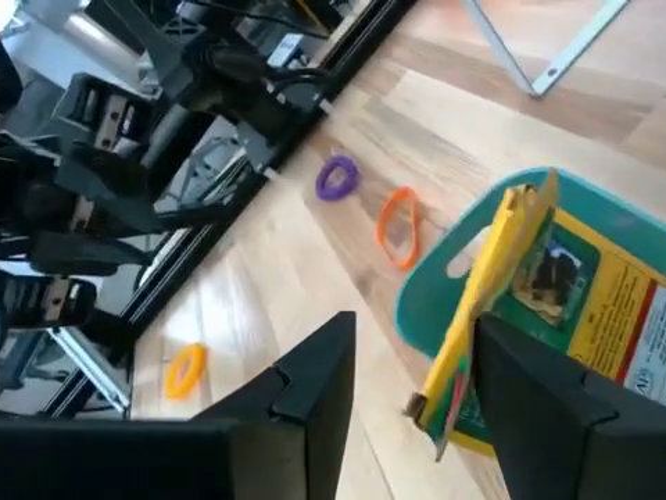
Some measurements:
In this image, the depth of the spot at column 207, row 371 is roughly 45.5 cm.
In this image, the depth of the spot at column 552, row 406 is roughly 6.3 cm.
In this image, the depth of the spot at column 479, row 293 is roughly 10.9 cm.
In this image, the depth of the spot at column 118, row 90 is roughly 33.3 cm.
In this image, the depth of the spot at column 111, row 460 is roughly 3.7 cm.
